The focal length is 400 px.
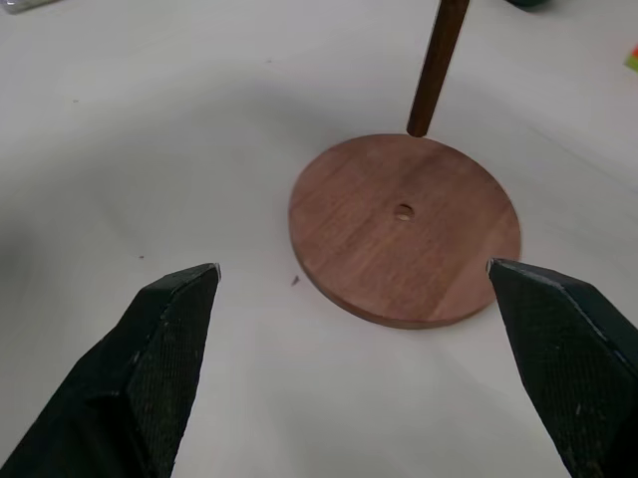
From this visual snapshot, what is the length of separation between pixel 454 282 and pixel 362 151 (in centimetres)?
10.7

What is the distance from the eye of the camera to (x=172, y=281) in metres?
0.083

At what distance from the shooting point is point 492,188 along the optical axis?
0.831ft

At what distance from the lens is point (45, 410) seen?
0.183 feet

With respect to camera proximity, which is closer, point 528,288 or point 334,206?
point 528,288

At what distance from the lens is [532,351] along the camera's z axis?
82 millimetres

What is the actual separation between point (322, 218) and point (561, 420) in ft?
0.568

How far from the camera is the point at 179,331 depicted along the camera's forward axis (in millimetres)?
76

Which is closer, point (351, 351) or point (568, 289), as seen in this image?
point (568, 289)

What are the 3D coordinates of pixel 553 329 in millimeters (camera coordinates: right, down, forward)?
(46, 17, 75)

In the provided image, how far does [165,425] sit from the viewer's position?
0.224 ft

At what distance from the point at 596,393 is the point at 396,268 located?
155 mm

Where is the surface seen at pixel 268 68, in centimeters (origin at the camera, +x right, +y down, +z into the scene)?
(-3.7, -14.5, 33.6)

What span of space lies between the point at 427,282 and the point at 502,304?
118 mm

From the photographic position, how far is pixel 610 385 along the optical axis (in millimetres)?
60

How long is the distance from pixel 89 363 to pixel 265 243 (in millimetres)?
182

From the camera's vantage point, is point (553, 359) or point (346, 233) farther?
point (346, 233)

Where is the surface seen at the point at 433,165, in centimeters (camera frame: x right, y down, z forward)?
(8.0, -4.8, 26.2)

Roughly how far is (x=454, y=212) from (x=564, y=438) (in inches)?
7.19

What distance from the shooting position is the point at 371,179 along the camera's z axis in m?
0.253

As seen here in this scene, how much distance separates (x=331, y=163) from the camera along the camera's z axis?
0.846ft
